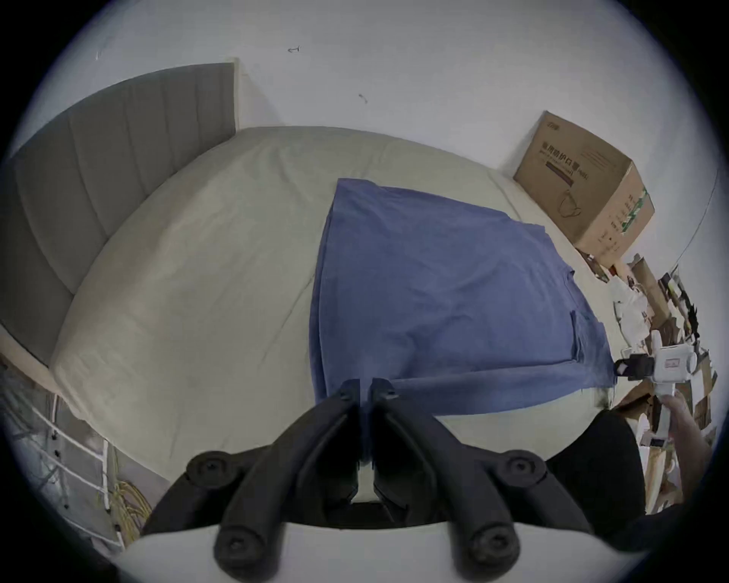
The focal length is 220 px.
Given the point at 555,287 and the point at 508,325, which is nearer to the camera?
the point at 508,325

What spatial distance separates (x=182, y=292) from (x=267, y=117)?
99.0 centimetres

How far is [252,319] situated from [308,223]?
0.602 feet

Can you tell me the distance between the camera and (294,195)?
0.376m

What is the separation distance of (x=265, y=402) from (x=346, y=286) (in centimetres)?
16.0

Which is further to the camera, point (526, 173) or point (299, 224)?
point (526, 173)

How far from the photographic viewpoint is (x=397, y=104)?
71.9 cm

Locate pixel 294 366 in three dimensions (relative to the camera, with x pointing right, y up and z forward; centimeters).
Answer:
(-7.0, -7.4, 19.9)

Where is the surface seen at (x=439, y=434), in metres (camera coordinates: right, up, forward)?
(0.026, -0.049, 0.061)

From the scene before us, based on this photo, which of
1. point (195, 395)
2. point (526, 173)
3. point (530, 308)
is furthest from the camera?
point (526, 173)

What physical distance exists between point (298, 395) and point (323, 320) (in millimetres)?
84

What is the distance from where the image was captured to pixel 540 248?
1.431ft

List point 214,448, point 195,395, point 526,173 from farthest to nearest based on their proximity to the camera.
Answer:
point 526,173
point 195,395
point 214,448

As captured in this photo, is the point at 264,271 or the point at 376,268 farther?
the point at 376,268

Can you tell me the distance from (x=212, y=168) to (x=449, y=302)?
664 mm

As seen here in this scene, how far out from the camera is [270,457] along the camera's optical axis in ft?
0.159

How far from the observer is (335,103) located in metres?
0.712

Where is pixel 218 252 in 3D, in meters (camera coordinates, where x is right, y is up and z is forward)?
(-0.213, 0.058, 0.266)

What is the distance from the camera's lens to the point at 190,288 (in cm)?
22.4

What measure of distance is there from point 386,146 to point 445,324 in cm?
73.3

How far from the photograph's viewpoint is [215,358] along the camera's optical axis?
7.28 inches

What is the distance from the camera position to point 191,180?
387 millimetres

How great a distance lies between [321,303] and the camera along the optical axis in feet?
0.803
